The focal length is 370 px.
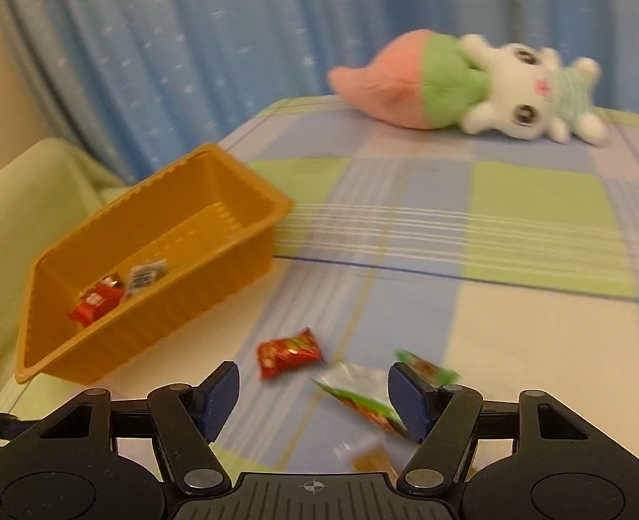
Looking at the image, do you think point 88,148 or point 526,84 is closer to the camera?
point 526,84

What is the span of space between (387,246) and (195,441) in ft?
0.900

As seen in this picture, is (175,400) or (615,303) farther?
(615,303)

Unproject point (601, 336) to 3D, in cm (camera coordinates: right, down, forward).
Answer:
(19.5, 4.9, 20.2)

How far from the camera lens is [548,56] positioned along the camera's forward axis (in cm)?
35.1

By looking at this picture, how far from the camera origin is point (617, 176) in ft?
1.029

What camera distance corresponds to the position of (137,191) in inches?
15.70

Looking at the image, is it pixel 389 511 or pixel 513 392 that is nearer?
pixel 389 511

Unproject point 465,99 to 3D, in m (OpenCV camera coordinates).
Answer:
(0.172, -0.191, 0.394)

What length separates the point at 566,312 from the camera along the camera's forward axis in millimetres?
226

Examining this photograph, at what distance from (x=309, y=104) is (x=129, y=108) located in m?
0.672

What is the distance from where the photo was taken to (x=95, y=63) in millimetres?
875

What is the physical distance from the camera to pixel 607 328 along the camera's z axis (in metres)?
0.205

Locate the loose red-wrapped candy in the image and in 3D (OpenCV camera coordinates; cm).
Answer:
(288,352), at (-2.1, 6.3, 25.3)

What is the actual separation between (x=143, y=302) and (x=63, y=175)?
1.099 meters

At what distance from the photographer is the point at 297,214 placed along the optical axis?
393 mm

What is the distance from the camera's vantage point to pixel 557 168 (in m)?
0.346

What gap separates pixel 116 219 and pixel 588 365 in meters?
0.474
